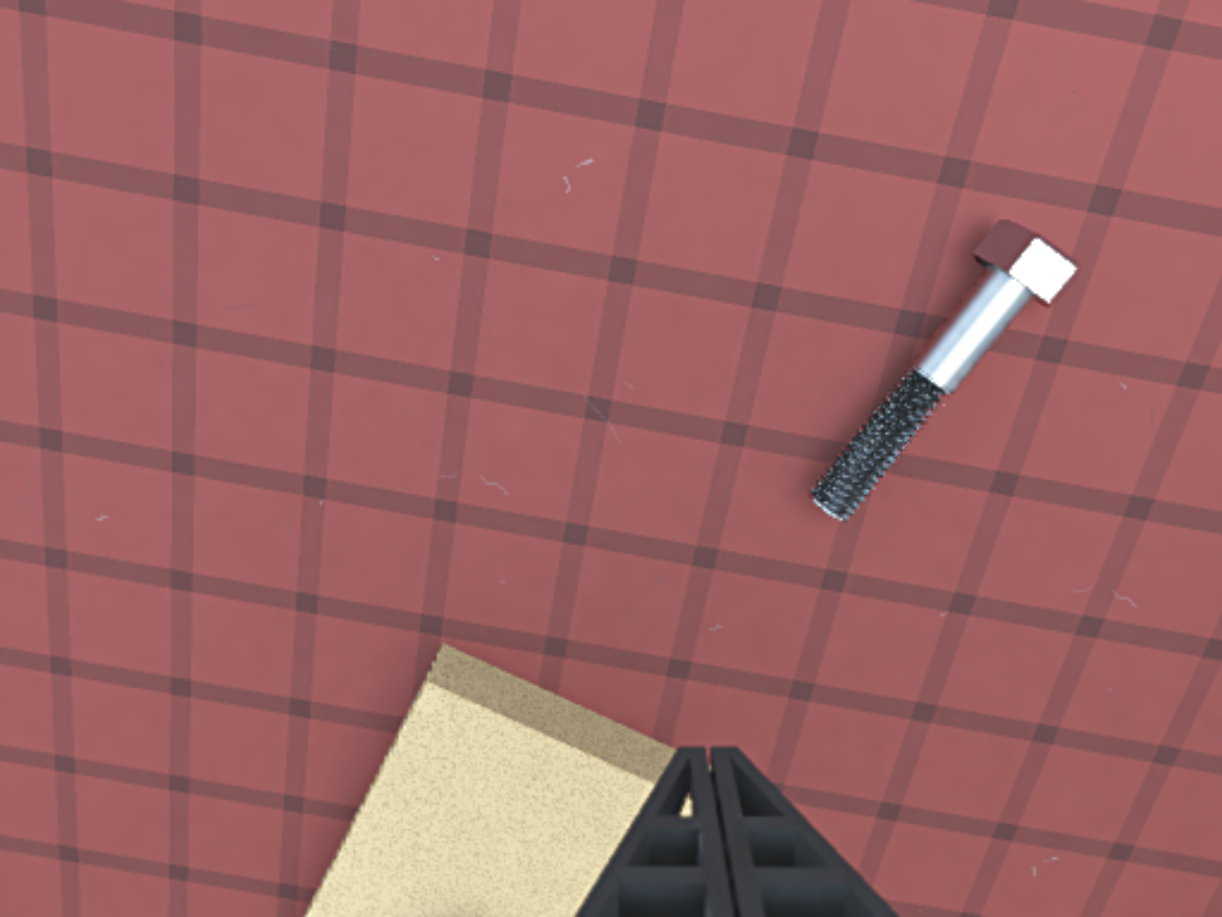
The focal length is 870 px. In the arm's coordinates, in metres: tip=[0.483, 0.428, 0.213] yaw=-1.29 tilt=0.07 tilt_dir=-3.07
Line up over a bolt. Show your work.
Bolt: pixel (948, 359)
Spot straight below the gripper: (677, 434)
Gap right in the image: about 0.078 m
Gap up in the image: about 0.029 m
Image right, in the arm's axes = (cos(yaw), sin(yaw)) = (cos(-1.29), sin(-1.29)) = (0.277, -0.961)
Image up, in the arm's axes = (-sin(yaw), cos(yaw)) = (0.961, 0.277)
Move = gap right * image right + gap up * image up = 0.078 * (0.277, -0.961) + 0.029 * (0.961, 0.277) = (0.049, -0.067) m
Goal = tip + move = (0.483, 0.428) + (0.049, -0.067) = (0.532, 0.361) m
Distance to move = sqrt(0.049^2 + (-0.067)^2) = 0.083 m
Already lined up (within 0.02 m)? 0.083 >= 0.02, so no
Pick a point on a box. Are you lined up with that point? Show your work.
Box: pixel (490, 803)
Spot straight below the gripper: (677, 434)
Gap right in the image: about -0.066 m
Gap up in the image: about -0.128 m
Image right, in the arm's axes = (cos(yaw), sin(yaw)) = (cos(-1.29), sin(-1.29)) = (0.277, -0.961)
Image up, in the arm's axes = (-sin(yaw), cos(yaw)) = (0.961, 0.277)
Move = gap right * image right + gap up * image up = -0.066 * (0.277, -0.961) + (-0.128) * (0.961, 0.277) = (-0.141, 0.028) m
Goal = tip + move = (0.483, 0.428) + (-0.141, 0.028) = (0.342, 0.456) m
Distance to move = sqrt((-0.141)^2 + 0.028^2) = 0.144 m
Lined up (within 0.02 m)? 0.144 >= 0.02, so no
